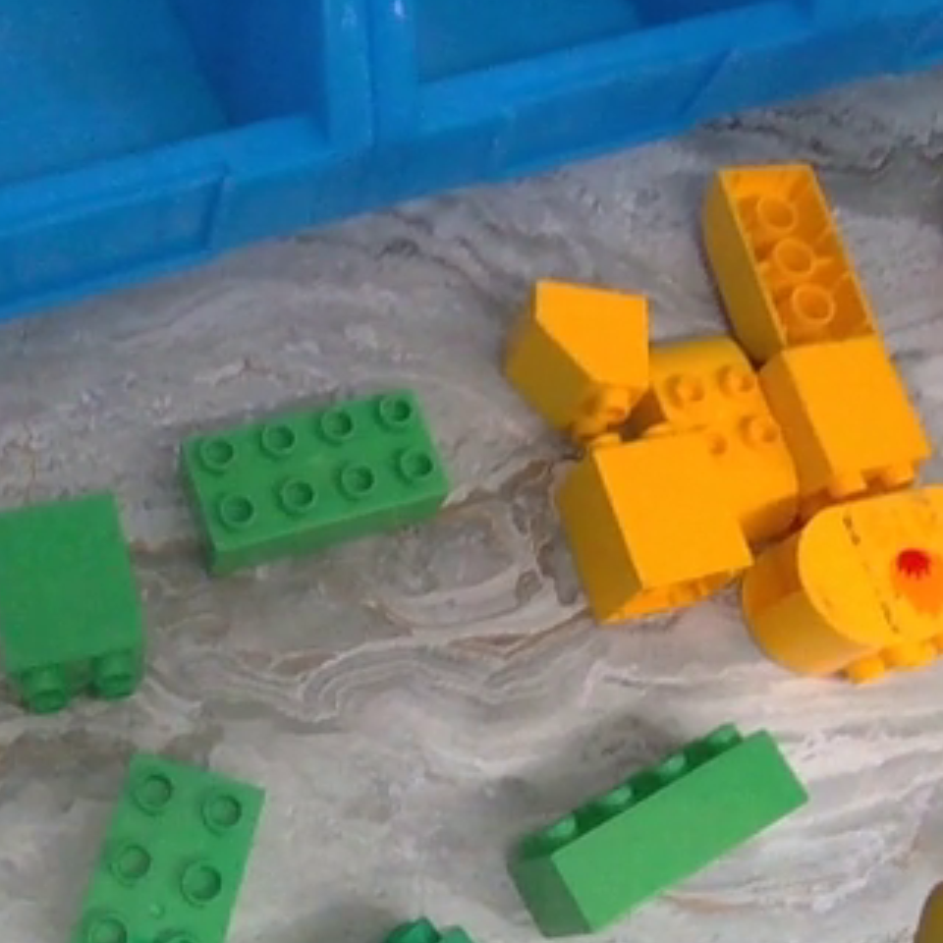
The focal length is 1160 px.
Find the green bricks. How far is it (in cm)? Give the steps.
Location: (310, 478)
Edges: (194, 509), (438, 444)
Apparent span = √((438 − 194)² + (509 − 444)²) = 253 px
True span ≈ 6.6 cm
Distance from the camera = focal length × true span / apparent span = 1160 × 6.6 / 253 = 30.3 cm
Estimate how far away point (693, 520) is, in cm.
29.2
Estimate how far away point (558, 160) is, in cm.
34.6
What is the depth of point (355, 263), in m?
0.344
